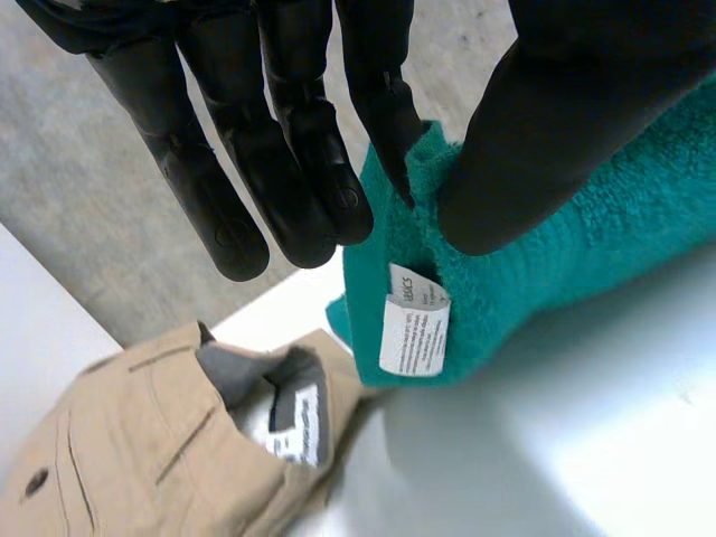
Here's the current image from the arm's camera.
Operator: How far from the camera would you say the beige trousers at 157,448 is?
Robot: It's roughly 25 cm from the lens.
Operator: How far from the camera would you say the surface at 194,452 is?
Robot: It's roughly 24 cm from the lens.
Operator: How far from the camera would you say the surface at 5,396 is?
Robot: It's roughly 46 cm from the lens.
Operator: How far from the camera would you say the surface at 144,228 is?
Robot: It's roughly 60 cm from the lens.
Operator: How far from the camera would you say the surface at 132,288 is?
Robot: It's roughly 62 cm from the lens.
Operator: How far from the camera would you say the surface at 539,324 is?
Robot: It's roughly 26 cm from the lens.
